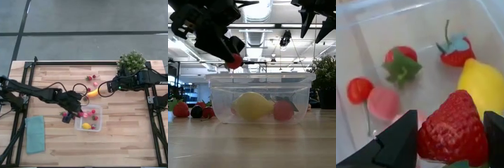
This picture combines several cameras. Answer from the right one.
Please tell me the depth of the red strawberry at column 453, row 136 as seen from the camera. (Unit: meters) ~0.090 meters.
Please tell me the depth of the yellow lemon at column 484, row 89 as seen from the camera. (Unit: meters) ~0.187 meters.
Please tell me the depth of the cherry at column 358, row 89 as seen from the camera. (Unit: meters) ~0.206 meters.
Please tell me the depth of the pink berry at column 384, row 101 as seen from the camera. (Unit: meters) ~0.196 meters.
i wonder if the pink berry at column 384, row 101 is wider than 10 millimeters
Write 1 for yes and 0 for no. 1
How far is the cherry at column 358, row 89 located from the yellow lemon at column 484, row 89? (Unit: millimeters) ~111 millimeters.
